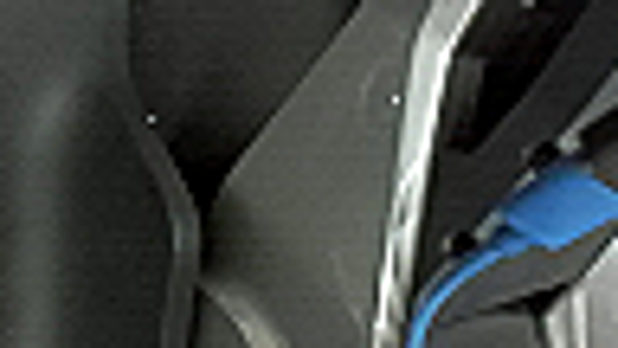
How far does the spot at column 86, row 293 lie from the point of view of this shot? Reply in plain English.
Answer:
It's about 178 mm away.
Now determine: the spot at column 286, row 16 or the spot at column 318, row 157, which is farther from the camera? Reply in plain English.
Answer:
That's the spot at column 286, row 16.
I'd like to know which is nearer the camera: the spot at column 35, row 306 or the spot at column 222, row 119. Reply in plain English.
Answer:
Looks like the spot at column 35, row 306.
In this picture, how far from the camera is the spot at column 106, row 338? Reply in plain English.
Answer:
About 177 mm from the camera.
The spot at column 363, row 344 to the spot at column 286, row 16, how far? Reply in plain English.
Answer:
Close to 193 mm.
